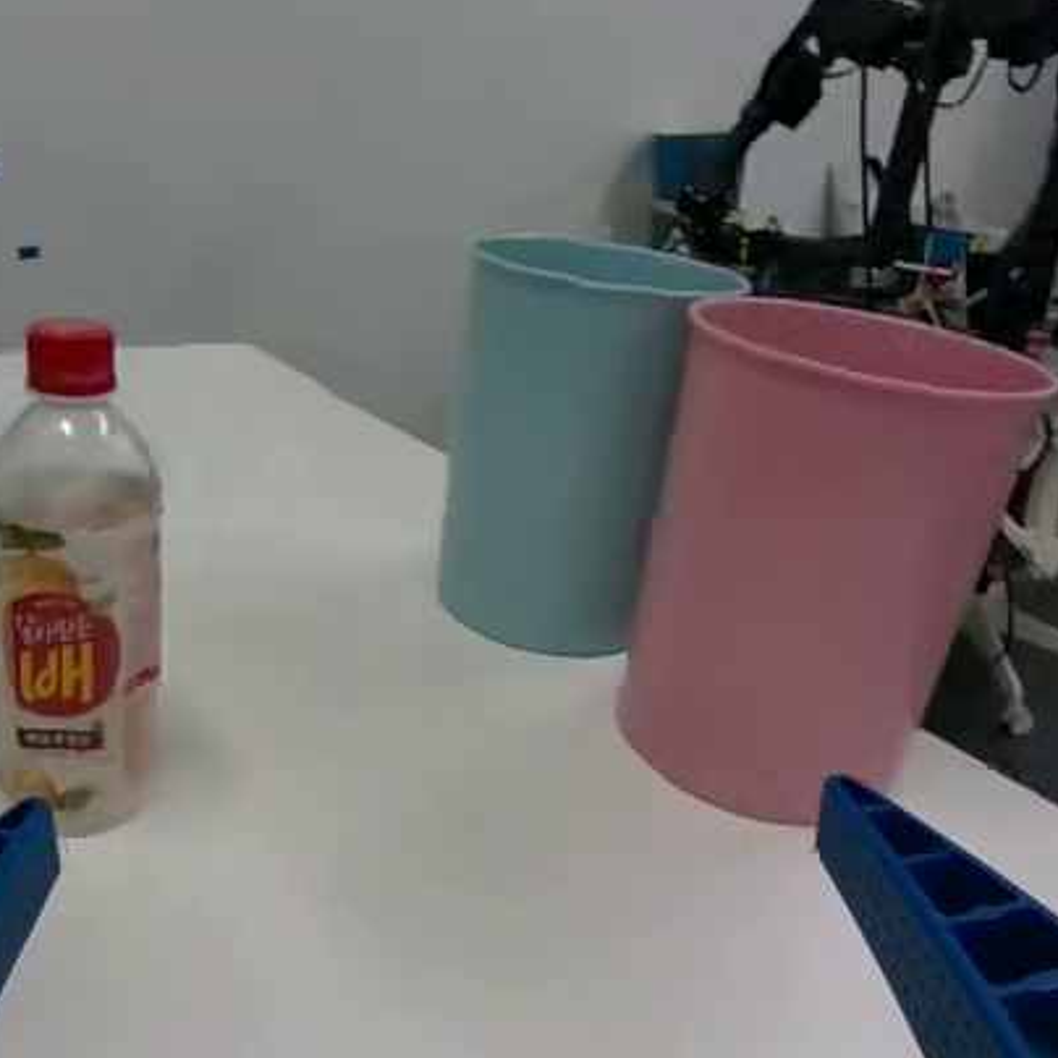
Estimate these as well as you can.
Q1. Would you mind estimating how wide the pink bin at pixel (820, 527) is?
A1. 0.144 meters

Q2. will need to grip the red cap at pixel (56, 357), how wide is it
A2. 0.030 meters

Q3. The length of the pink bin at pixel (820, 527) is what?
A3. 0.262 meters

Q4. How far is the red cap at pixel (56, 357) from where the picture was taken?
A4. 0.363 meters

